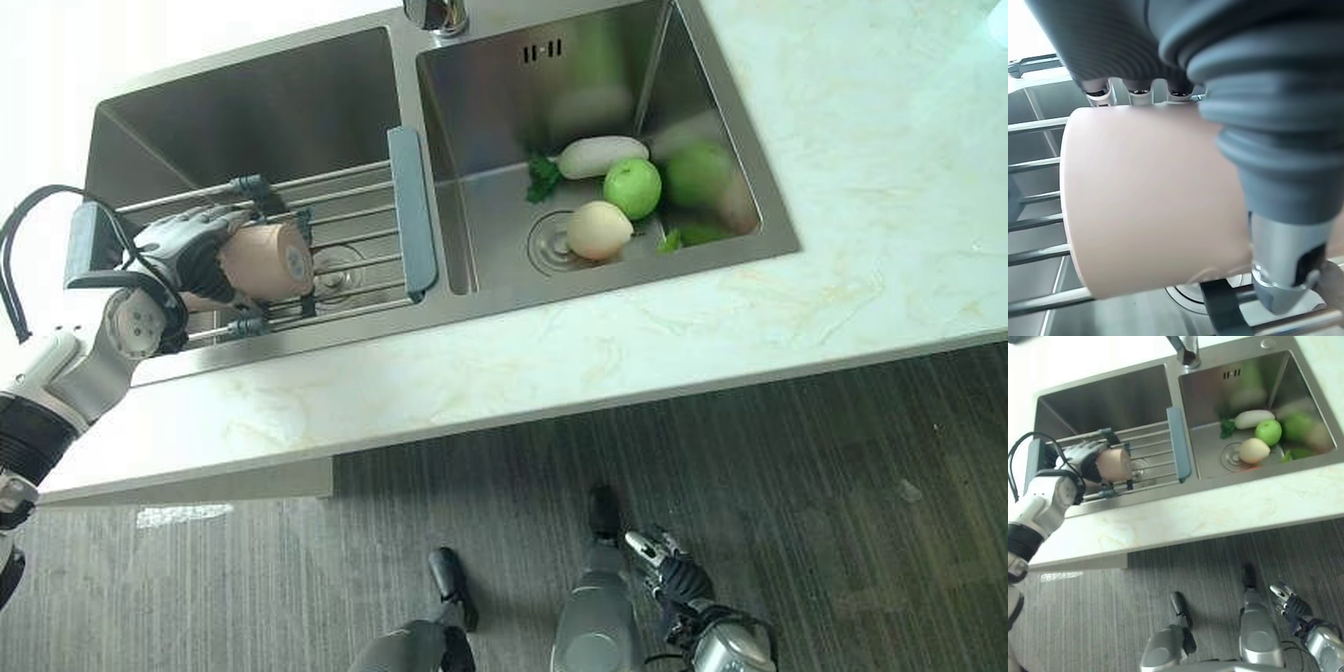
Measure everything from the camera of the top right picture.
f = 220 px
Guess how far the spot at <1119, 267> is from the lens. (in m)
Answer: The distance between the lens and the spot at <1119, 267> is 0.084m.
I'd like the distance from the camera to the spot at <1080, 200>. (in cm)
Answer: Looking through the camera, the spot at <1080, 200> is about 8.1cm away.
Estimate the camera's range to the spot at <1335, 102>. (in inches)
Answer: In camera coordinates, the spot at <1335, 102> has a depth of 1.8in.
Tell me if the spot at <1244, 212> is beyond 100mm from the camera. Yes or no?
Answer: No
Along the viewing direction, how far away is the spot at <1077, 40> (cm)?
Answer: The z-distance from the camera to the spot at <1077, 40> is 7.2cm.
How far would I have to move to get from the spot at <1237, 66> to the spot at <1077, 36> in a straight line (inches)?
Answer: The Euclidean distance from the spot at <1237, 66> to the spot at <1077, 36> measures 2.1in.
